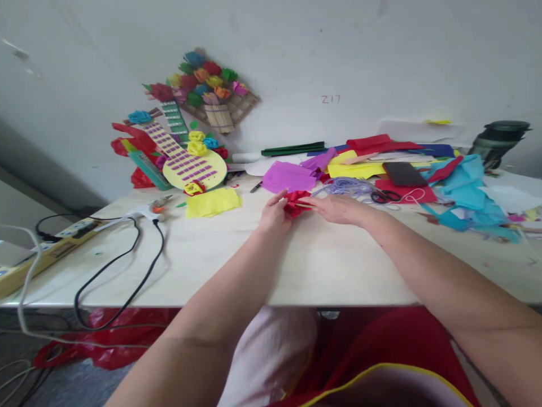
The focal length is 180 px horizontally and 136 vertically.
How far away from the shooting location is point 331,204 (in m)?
0.29

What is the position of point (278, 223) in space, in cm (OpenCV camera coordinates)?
(1.7, 4.9, 33.5)

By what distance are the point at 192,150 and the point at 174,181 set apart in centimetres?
13.8

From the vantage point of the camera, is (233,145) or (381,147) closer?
(381,147)

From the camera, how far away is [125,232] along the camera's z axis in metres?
0.48

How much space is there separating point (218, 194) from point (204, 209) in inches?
3.21

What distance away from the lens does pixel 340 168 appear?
533 millimetres

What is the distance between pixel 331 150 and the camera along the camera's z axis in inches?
22.29

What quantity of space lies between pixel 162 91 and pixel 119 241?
0.59 m

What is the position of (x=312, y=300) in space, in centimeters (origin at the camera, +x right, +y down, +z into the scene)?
(6.1, 18.4, 24.9)

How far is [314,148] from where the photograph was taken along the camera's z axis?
2.296 ft

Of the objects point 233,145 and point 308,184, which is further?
point 233,145

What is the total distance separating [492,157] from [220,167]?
2.555ft

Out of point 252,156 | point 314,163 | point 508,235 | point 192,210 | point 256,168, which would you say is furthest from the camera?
point 252,156

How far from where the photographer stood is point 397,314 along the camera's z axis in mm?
278

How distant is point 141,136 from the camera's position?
624mm

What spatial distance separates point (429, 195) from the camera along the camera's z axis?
373 mm

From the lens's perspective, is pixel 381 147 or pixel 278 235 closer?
pixel 278 235

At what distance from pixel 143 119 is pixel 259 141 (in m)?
0.38

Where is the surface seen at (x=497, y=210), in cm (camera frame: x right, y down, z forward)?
(43.8, 1.7, 28.8)

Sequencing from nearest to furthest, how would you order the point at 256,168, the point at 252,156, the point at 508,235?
1. the point at 508,235
2. the point at 256,168
3. the point at 252,156

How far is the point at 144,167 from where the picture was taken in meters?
0.59

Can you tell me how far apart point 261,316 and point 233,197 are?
1.214ft
